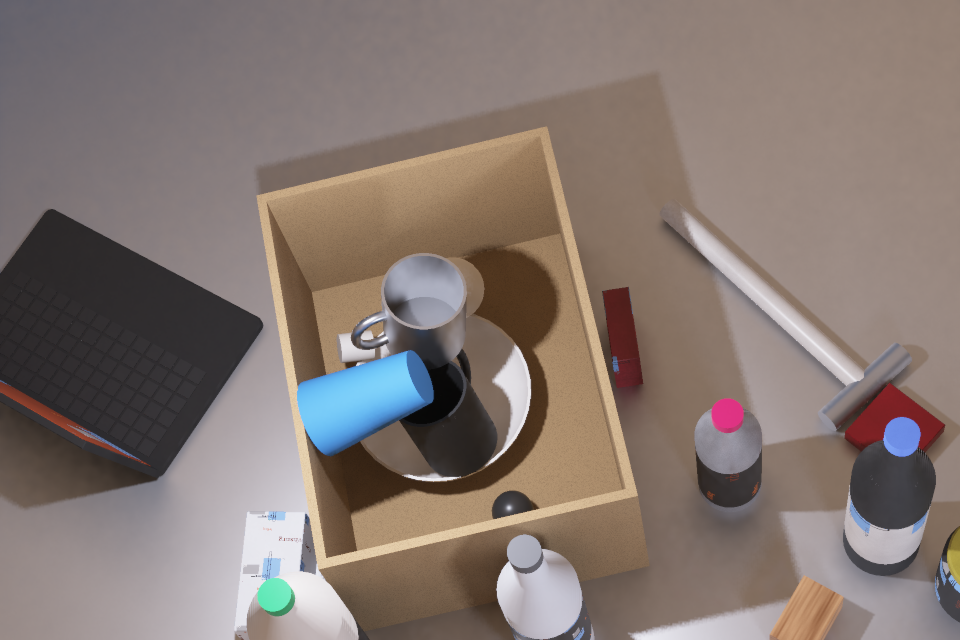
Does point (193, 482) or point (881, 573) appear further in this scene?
point (193, 482)

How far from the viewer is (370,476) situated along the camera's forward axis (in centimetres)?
200.1

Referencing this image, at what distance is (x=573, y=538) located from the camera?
1800mm

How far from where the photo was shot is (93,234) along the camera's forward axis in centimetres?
215.6

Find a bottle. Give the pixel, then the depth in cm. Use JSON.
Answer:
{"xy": [889, 501], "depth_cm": 170.9}

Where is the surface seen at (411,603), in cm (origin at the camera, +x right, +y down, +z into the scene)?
(-6.8, 28.1, 188.3)

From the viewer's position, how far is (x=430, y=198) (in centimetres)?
196.4

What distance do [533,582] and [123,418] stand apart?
0.594 meters

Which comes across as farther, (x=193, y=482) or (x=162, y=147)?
(x=162, y=147)

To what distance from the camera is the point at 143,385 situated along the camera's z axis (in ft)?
6.788

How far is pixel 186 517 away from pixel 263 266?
0.983 feet

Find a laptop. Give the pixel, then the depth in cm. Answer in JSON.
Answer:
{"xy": [112, 345], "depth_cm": 209.5}

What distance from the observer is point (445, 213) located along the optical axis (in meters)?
1.998

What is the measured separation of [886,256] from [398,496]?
1.903ft

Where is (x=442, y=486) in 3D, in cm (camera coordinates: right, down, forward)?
(-3.9, 17.4, 198.6)

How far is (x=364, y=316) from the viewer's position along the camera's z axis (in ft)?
6.822

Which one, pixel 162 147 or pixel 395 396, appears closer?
pixel 395 396

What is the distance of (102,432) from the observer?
205.3 cm

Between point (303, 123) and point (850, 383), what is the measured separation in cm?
69.7
